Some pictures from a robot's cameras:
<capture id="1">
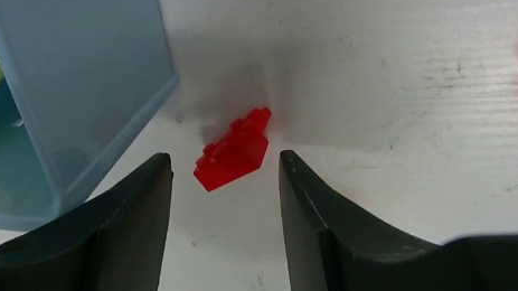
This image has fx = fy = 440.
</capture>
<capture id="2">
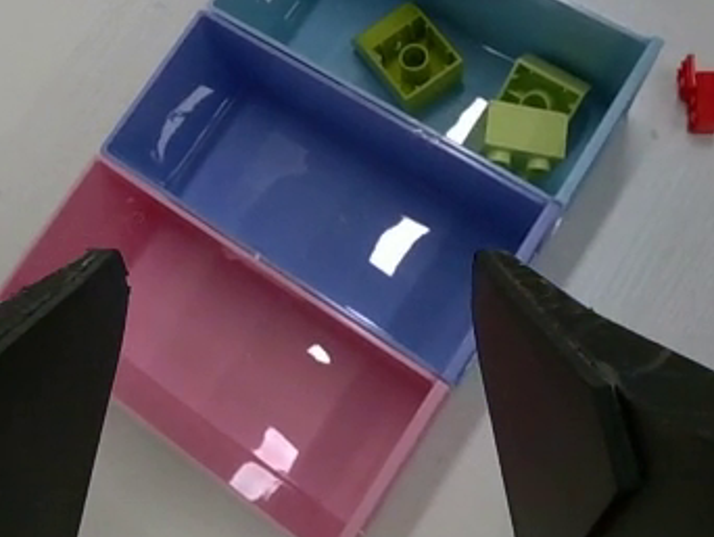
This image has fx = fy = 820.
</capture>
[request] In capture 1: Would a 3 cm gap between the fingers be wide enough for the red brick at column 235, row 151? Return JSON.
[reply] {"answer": true}
